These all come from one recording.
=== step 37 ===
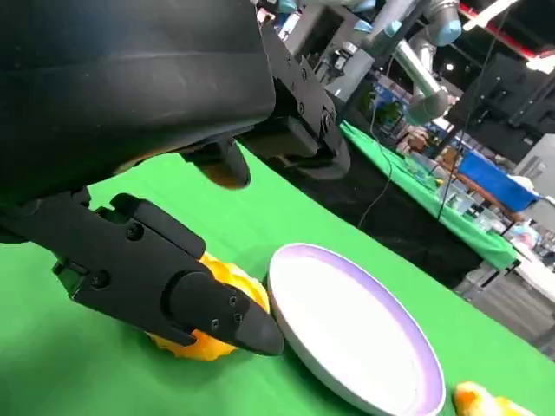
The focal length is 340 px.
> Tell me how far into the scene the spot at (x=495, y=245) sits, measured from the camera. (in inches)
38.9
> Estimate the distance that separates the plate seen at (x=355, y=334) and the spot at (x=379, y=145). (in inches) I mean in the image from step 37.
36.8
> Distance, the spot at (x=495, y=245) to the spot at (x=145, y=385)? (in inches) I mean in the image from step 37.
41.9
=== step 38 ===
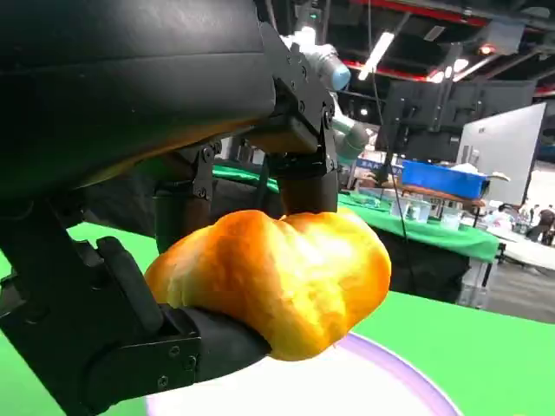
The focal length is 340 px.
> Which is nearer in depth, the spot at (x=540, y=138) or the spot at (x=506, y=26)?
spot at (x=540, y=138)
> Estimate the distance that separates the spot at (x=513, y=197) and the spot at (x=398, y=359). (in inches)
45.4
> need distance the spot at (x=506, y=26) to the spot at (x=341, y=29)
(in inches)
103.4
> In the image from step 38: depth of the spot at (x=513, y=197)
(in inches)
46.1
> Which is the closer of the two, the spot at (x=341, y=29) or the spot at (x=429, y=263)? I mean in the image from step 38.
spot at (x=429, y=263)
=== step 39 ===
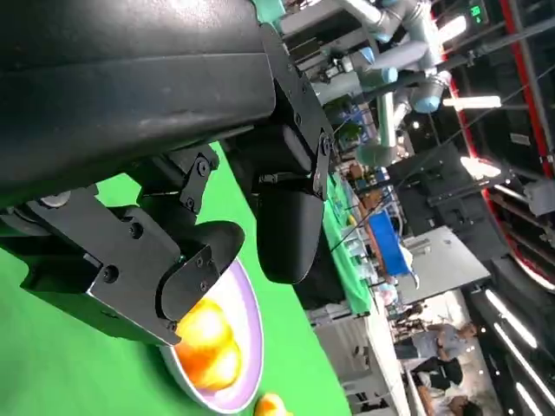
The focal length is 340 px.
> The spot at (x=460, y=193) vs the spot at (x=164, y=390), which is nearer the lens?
spot at (x=164, y=390)
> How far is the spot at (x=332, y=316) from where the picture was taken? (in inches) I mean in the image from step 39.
47.2
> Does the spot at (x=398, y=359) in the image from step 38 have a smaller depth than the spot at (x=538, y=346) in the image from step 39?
yes
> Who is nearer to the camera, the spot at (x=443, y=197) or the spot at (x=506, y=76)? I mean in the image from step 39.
spot at (x=443, y=197)
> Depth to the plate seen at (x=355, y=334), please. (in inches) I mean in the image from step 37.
13.1
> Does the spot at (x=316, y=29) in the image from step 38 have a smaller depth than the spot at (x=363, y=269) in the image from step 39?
no
